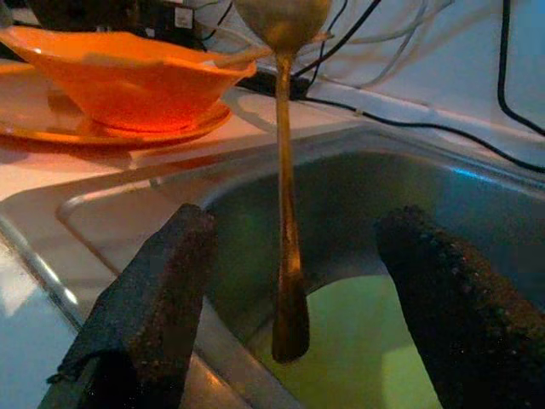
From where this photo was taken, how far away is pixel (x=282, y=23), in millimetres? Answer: 124 mm
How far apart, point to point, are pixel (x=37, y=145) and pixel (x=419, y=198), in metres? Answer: 0.368 m
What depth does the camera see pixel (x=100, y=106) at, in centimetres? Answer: 24.3 cm
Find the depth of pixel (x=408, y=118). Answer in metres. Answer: 0.475 m
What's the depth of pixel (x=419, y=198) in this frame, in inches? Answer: 15.4 in
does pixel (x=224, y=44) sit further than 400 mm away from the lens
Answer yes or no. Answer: Yes
